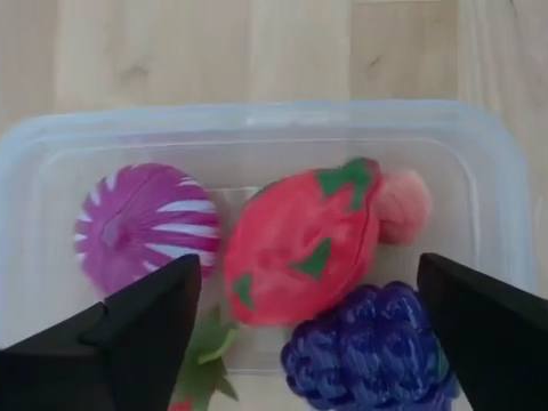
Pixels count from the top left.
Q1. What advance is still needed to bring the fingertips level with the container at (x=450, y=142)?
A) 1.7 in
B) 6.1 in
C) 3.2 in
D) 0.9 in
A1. D) 0.9 in

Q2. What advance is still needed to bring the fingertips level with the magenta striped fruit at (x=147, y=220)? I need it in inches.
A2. 0.8 in

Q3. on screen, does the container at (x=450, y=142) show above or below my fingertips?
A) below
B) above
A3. B) above

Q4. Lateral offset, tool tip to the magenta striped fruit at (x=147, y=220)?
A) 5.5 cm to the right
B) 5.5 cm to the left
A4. B) 5.5 cm to the left

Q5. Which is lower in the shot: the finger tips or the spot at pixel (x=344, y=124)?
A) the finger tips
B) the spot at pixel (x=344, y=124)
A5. A) the finger tips

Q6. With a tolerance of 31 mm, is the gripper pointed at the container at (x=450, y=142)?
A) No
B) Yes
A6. A) No

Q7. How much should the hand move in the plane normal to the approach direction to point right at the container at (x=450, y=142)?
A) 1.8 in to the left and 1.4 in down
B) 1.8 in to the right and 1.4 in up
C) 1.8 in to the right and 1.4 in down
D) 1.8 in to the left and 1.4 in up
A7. B) 1.8 in to the right and 1.4 in up

